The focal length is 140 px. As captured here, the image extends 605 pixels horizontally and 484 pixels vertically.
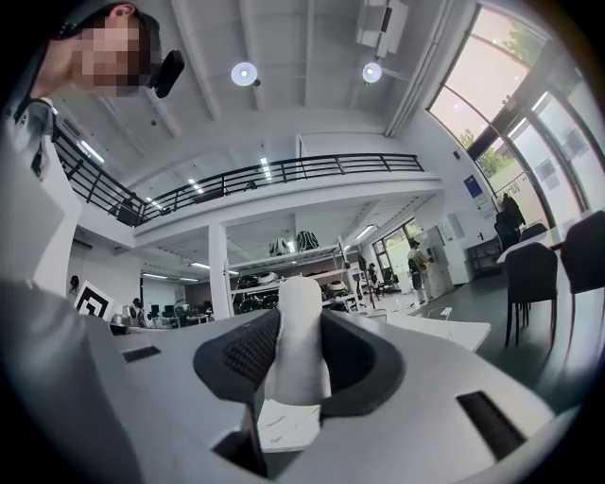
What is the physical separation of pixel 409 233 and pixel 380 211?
159.5cm

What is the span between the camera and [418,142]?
2.873 m

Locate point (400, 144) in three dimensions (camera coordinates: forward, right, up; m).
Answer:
(3.478, 3.176, 3.053)

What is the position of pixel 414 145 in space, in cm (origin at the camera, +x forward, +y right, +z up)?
(303.3, 332.4, 277.1)

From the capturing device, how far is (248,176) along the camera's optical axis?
2.888 meters

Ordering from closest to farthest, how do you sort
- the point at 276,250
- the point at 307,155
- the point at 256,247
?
the point at 276,250 < the point at 307,155 < the point at 256,247

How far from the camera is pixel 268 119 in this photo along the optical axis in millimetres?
3457

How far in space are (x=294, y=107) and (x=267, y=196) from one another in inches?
144.73

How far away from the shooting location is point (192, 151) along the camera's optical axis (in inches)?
125.09

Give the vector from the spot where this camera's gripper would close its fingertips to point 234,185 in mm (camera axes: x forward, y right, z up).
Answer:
(2789, -1448, 1260)

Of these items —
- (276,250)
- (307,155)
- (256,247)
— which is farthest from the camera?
(256,247)

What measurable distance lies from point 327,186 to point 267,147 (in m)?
3.944

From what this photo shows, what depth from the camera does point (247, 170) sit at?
2901 millimetres

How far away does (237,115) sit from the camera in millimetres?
3478

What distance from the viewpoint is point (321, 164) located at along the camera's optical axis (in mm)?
3008

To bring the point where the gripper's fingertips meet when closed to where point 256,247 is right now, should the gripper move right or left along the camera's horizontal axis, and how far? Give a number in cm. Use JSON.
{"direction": "left", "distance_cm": 146.9}

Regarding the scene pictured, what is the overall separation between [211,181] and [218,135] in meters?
1.663

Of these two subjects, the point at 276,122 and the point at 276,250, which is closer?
the point at 276,250

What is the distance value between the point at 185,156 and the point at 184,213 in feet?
7.670

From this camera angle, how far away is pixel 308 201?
2.447 meters

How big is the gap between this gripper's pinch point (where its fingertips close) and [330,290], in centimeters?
228.7

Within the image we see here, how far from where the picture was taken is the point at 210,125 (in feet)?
11.135

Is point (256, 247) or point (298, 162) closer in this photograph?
point (298, 162)

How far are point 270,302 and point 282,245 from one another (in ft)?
3.138

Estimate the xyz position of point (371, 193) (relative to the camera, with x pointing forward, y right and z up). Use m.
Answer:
(2.518, 1.384, 0.905)

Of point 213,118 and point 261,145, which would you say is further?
point 261,145

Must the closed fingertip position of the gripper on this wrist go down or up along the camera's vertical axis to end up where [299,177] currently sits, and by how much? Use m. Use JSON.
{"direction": "up", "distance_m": 1.412}
